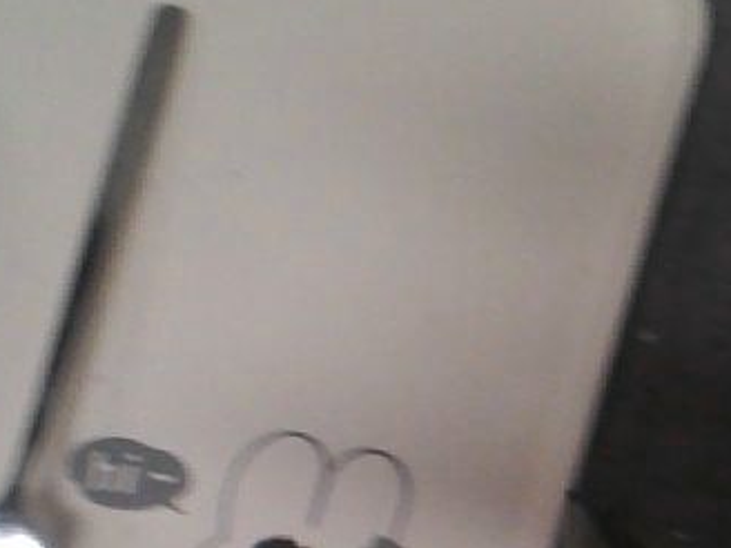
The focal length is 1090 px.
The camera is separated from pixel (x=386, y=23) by 30.6 cm.
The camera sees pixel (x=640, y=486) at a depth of 29.0 cm.
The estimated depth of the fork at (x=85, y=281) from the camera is 29.7 cm.
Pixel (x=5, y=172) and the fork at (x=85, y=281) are 3.7 cm apart.
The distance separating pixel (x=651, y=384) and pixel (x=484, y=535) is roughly 6.1 cm.
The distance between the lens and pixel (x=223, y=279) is 29.8 cm.
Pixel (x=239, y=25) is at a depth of 30.7 cm.
